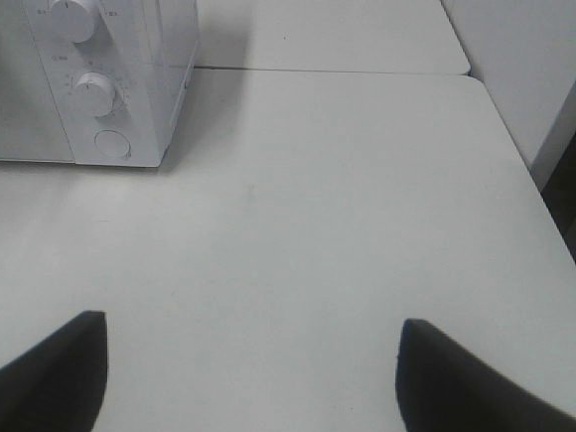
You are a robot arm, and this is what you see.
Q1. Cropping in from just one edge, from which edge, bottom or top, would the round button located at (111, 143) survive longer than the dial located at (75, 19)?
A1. top

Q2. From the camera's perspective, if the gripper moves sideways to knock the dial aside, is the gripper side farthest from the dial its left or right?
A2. right

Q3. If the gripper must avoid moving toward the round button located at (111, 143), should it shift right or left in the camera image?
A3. right

